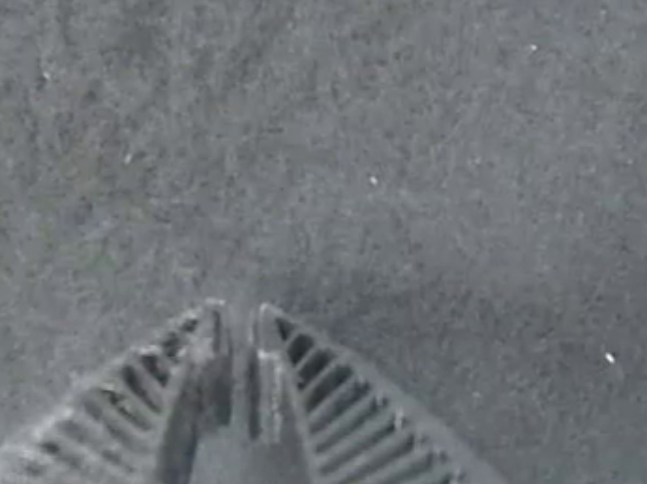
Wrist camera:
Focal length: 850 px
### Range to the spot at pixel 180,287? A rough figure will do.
5 inches.

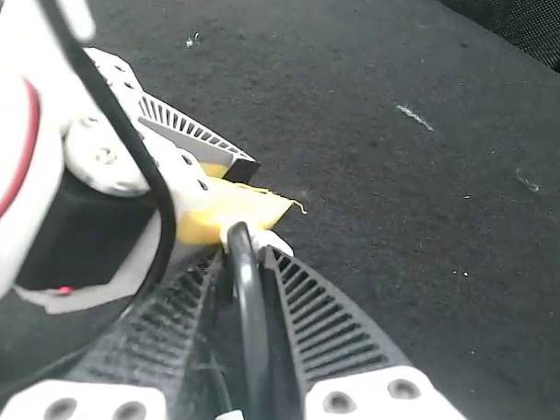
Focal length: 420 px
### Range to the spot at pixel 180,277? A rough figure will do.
4 inches.

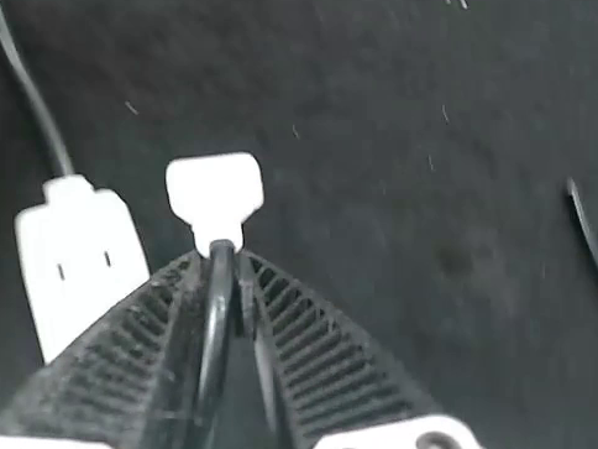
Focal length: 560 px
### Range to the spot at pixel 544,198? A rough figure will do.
8 inches.

